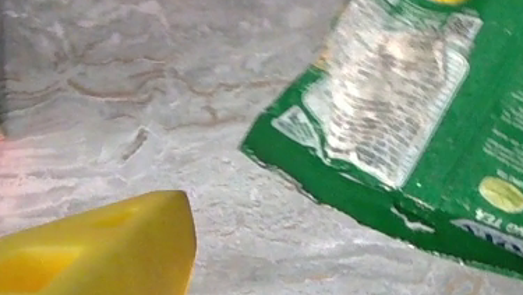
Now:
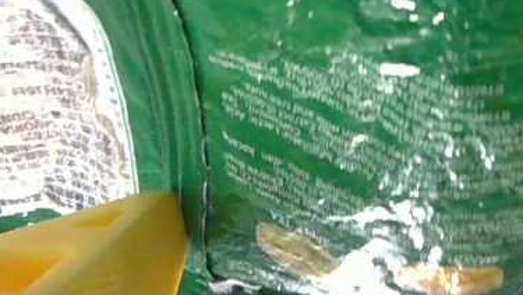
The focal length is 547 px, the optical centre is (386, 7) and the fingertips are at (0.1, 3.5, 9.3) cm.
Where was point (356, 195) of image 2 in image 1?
out of view
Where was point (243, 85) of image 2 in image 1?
[517, 108]
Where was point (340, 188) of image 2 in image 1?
out of view
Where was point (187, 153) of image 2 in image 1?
[464, 137]
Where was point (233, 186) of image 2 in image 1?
[482, 156]
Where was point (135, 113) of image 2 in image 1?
[449, 116]
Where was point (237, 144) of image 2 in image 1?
[499, 134]
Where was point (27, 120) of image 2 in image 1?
[385, 107]
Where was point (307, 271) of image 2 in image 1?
[500, 203]
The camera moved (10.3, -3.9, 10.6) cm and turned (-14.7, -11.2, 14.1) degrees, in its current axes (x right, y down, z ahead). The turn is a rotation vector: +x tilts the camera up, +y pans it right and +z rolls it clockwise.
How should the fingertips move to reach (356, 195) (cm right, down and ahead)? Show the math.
Same point in image 1: out of view, so can't triangulate
Depth by eye: about 7.7 cm
Right of the camera = (x - centre x) * depth / focal length = (356 - 386) * 7.7 / 547 = -0.4 cm
Down from the camera = (y - centre y) * depth / focal length = (195 - 7) * 7.7 / 547 = 2.6 cm
From the fingertips = (right, down, depth) - fingertips = (-0.4, 2.6, 7.7) - (0.1, 3.5, 9.3) = (-0.5, -0.9, -1.6) cm
Would closing now pinch that exact spot? maybe
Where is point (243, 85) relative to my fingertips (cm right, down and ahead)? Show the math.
Same point in image 1: (517, 108)
Lens distortion: small
Corrected for the turn = (517, 108) rotated by (14.7, 11.2, -14.1) degrees = (640, -81)
Parallax in x = 640 - 243 = 397 px
Pixels from centre = 640 - 386 = 254 px
Depth = (focal length * move right - pixels from centre * move ahead) / parallax = (547 * 10.3 - 254 * 10.6) / 397 = (5634.1 - 2692.4) / 397 = 2941.7 / 397 = 7.4 cm
Right of the camera = (x - centre x) * depth / focal length = (243 - 386) * 7.4 / 547 = -1.9 cm
Down from the camera = (y - centre y) * depth / focal length = (85 - 7) * 7.4 / 547 = 1.1 cm
From the fingertips = (right, down, depth) - fingertips = (-1.9, 1.1, 7.4) - (0.1, 3.5, 9.3) = (-2.0, -2.4, -1.9) cm
Would closing now pinch that exact spot? no
